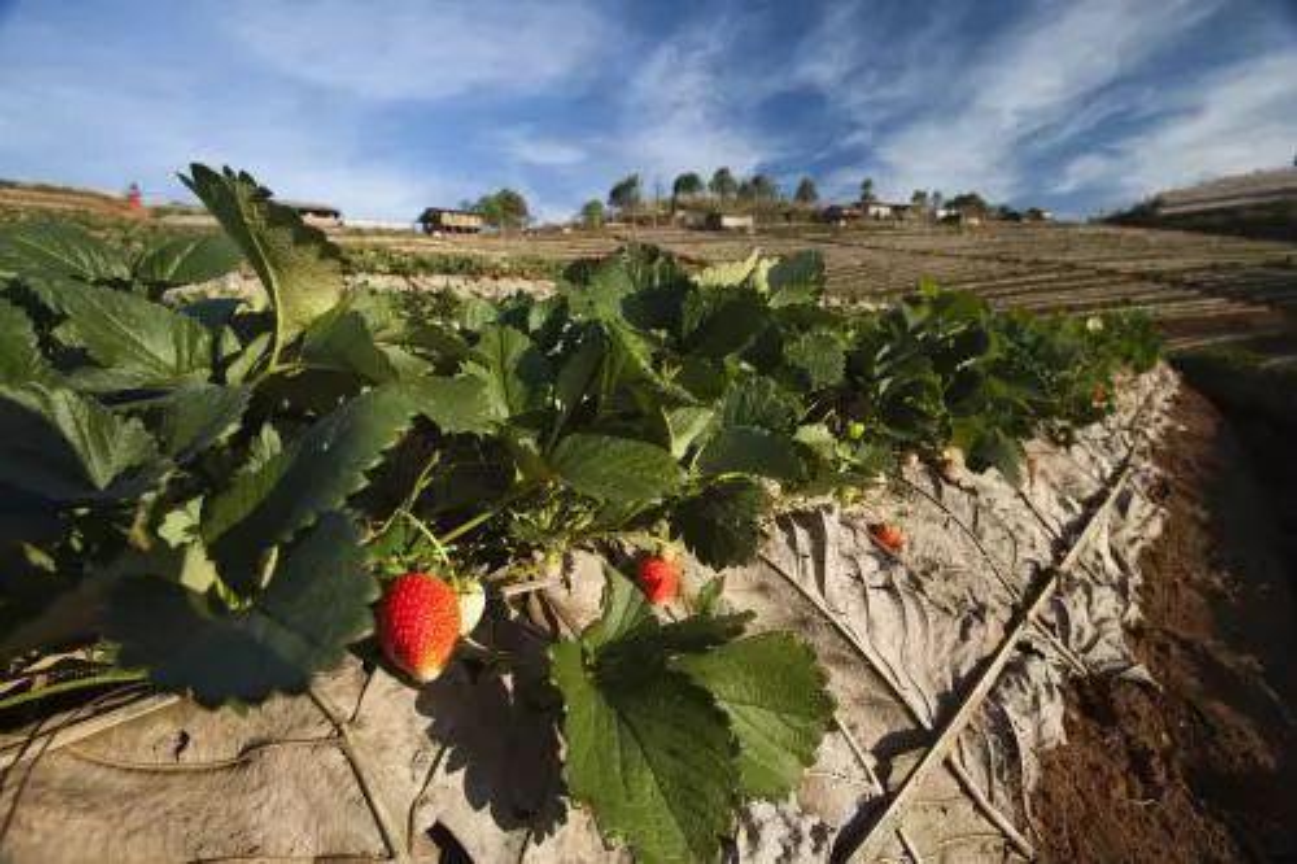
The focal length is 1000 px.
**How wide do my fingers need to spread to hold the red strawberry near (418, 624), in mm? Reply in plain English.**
From the image, the width of the red strawberry near (418, 624) is estimated at 28 mm.

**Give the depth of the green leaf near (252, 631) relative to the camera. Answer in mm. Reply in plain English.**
Measured from the camera, the green leaf near (252, 631) is 264 mm away.

